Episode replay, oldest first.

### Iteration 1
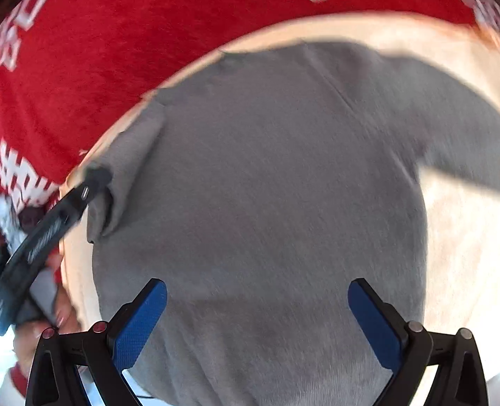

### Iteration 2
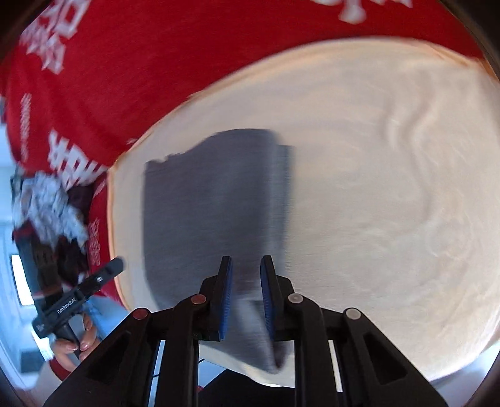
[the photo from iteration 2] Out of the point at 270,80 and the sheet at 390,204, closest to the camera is the sheet at 390,204.
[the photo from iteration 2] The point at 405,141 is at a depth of 0.15 m.
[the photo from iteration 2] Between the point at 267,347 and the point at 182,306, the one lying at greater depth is the point at 267,347.
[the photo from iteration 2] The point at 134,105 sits 0.29 m from the camera.
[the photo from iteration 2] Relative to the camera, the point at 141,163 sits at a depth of 0.42 m.
